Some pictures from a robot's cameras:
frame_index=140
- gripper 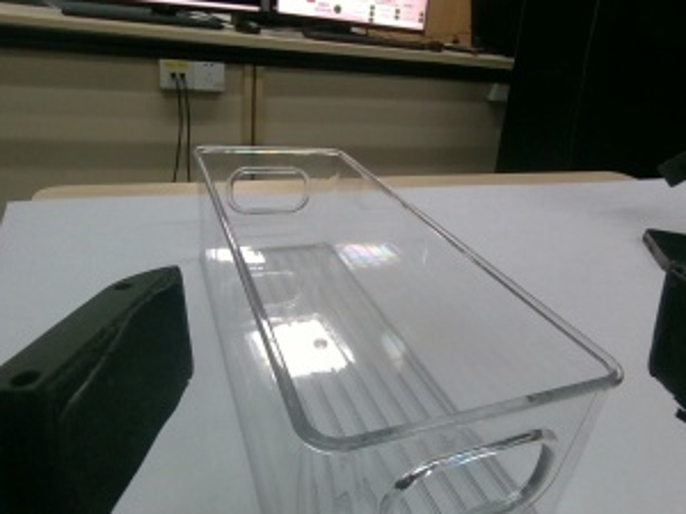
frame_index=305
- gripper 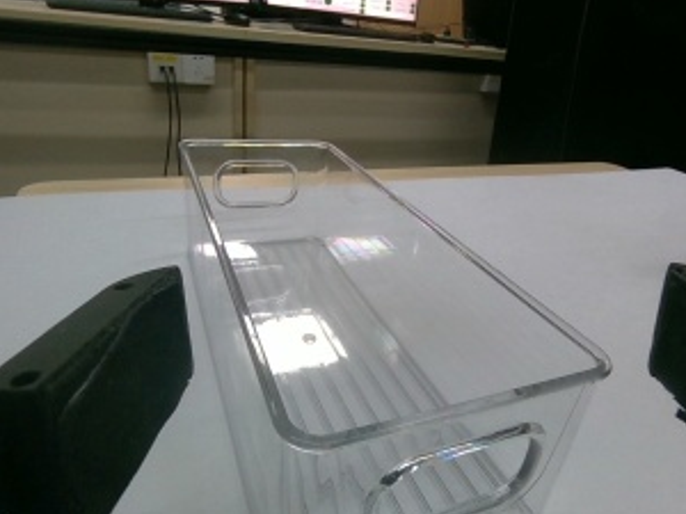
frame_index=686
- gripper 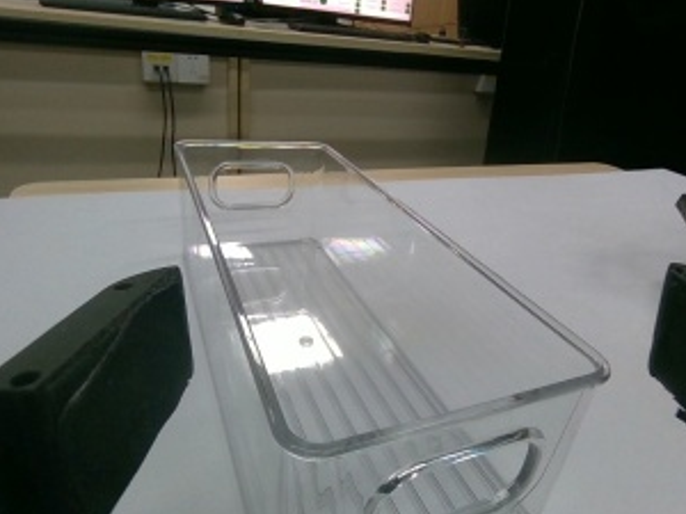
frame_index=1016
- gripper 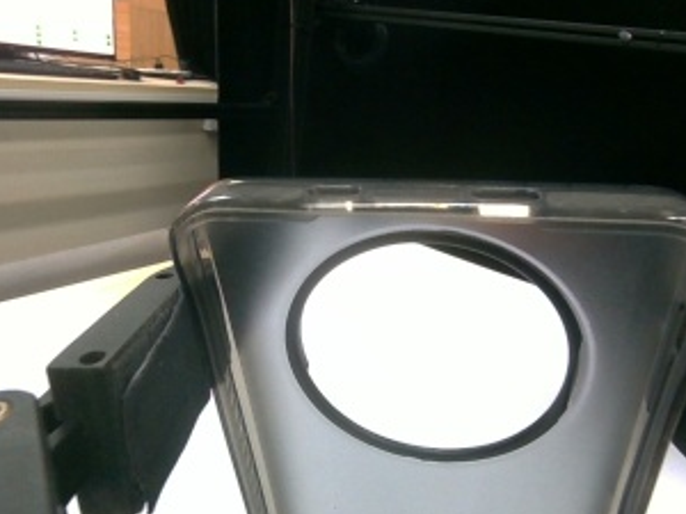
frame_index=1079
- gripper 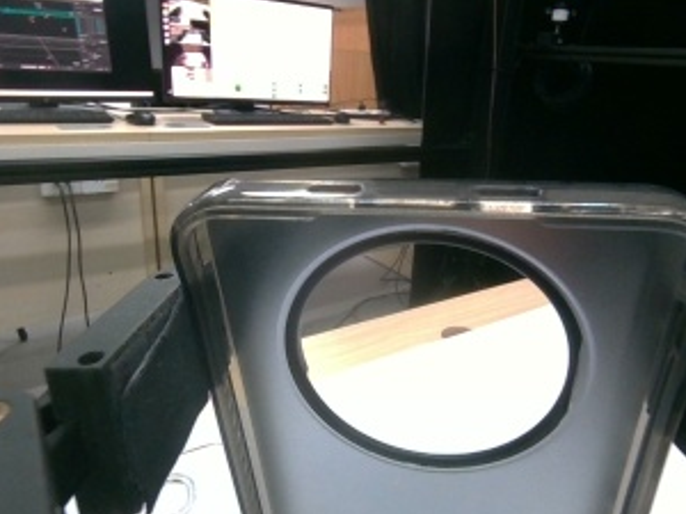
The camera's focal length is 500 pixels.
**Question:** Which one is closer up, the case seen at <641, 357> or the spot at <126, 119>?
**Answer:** Comparing how far the case seen at <641, 357> and the spot at <126, 119> are from the camera, the nearer is the case seen at <641, 357>.

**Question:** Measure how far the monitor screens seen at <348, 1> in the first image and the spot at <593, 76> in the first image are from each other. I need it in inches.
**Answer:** The vector from the monitor screens seen at <348, 1> in the first image to the spot at <593, 76> in the first image has a length of 35.5 inches.

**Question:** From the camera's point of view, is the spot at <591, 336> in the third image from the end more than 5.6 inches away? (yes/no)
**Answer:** yes

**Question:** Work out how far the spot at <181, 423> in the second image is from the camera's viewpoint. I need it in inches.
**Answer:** Relative to the camera, the spot at <181, 423> in the second image sits at a depth of 8.1 inches.

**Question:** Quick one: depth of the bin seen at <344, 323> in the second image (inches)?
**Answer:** The estimated depth of the bin seen at <344, 323> in the second image from the camera is 10.8 inches.

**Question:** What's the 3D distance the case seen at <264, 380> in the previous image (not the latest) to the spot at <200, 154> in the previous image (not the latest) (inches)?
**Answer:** The distance separating the case seen at <264, 380> in the previous image (not the latest) and the spot at <200, 154> in the previous image (not the latest) is roughly 71.4 inches.

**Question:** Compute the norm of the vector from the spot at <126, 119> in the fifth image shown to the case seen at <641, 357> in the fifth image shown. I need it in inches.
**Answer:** Straight-line distance, the spot at <126, 119> in the fifth image shown to the case seen at <641, 357> in the fifth image shown: 63.7 inches.

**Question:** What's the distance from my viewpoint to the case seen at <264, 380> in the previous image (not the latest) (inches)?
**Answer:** The estimated depth of the case seen at <264, 380> in the previous image (not the latest) from the camera is 3.3 inches.

